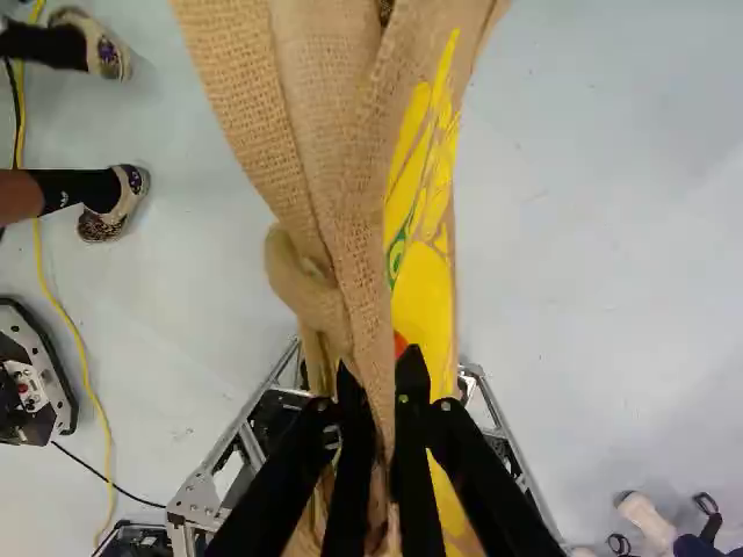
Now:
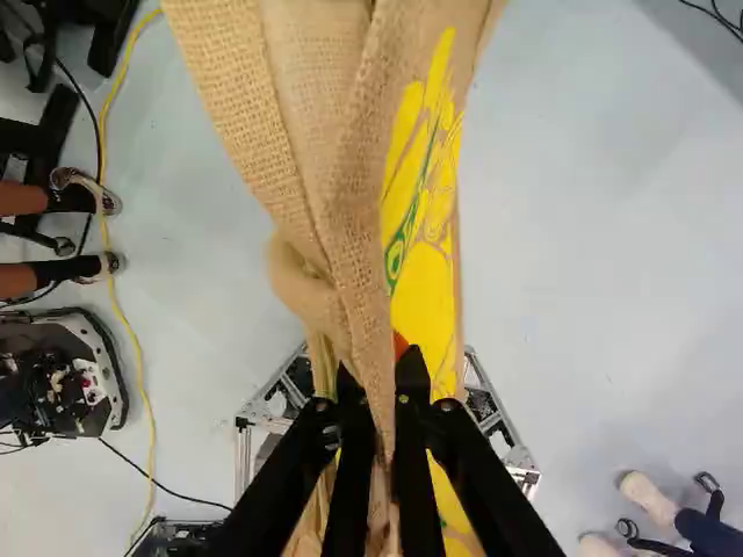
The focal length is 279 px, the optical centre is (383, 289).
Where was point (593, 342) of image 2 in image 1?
[615, 363]
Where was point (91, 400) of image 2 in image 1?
[30, 408]
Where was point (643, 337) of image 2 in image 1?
[670, 359]
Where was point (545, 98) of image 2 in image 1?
[601, 61]
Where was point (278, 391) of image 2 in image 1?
[234, 453]
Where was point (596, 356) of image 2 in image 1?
[615, 378]
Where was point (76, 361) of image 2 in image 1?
[7, 363]
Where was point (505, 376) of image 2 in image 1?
[512, 395]
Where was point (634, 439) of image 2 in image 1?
[640, 461]
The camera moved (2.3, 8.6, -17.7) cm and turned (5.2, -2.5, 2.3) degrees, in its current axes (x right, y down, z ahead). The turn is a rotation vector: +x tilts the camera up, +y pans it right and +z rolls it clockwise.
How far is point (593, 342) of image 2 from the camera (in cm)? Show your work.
In image 1: (615, 363)
Lens distortion: small
Without the rotation = (615, 363) rotated by (-5.2, 2.5, -2.3) degrees = (647, 384)
Parallax in x = 647 - 593 = 54 px
Pixels from centre = 647 - 383 = 264 px
Depth = (focal length × move right - pixels from centre × move ahead) / parallax = (279 × 2.3 - 264 × (-17.7)) / 54 = (641.7 - (-4672.8)) / 54 = 5314.5 / 54 = 98.4 cm
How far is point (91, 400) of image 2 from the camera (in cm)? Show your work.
In image 1: (30, 408)
Lens distortion: too large to triangulate
Depth by eye ≈ 106.8 cm
